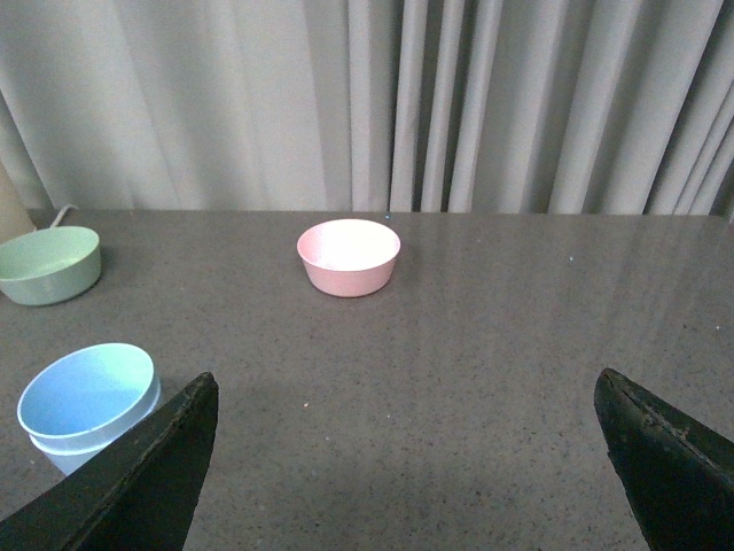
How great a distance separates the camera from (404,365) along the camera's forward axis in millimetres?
431

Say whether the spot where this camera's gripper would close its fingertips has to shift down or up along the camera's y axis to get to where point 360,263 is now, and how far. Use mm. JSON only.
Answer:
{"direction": "up", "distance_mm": 45}

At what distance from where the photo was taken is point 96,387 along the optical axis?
325 millimetres

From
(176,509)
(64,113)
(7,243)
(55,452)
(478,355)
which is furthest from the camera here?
(64,113)

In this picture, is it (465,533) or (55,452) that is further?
(465,533)

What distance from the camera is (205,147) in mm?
677

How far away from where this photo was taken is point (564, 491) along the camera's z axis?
0.324 m

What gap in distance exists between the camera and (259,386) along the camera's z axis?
16.11 inches

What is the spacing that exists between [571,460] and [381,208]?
0.469 m

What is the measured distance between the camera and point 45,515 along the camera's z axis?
2.40 inches

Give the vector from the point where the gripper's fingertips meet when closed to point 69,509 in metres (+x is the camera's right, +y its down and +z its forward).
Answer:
(-0.049, 0.009, -0.038)

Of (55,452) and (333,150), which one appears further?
(333,150)

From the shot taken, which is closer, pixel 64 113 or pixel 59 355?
pixel 59 355

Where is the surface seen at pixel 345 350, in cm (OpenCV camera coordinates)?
(-2.1, 6.8, 44.8)

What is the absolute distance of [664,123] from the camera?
0.603 meters

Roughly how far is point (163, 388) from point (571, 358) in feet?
1.254

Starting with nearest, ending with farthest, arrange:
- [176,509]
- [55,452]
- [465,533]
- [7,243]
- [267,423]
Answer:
[176,509], [55,452], [465,533], [267,423], [7,243]

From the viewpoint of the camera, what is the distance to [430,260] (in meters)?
0.595

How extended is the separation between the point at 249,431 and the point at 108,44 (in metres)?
0.542

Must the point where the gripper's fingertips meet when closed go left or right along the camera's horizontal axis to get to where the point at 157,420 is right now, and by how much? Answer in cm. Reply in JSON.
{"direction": "left", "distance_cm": 4.5}

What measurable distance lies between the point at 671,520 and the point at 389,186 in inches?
25.57

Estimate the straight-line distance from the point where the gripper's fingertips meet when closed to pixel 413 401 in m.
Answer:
0.307

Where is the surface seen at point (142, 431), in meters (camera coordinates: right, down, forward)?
(-0.039, 0.026, 0.078)

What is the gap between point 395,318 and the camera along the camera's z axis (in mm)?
490

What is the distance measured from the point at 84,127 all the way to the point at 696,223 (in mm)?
928

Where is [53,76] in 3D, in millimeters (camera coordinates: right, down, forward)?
(-431, -281, 620)

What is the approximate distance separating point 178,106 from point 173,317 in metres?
0.325
